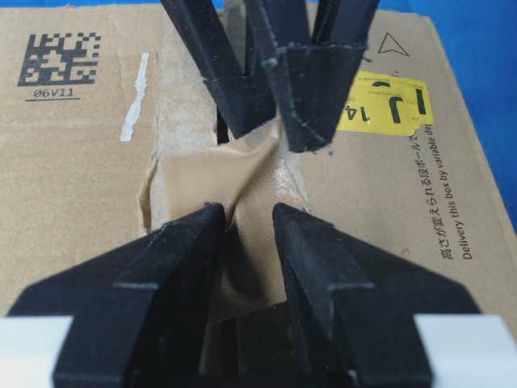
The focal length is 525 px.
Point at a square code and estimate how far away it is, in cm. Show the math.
Pixel: (61, 59)
Opposite edges: (24, 59), (100, 58)
Apparent span = √((100 − 24)² + (59 − 58)²) = 76 px
Actual span ≈ 3.2 cm
Distance = focal length × actual span ÷ apparent span = 525 × 3.2 ÷ 76 = 22.1 cm
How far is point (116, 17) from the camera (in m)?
0.227
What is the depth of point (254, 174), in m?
0.179
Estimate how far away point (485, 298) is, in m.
0.171
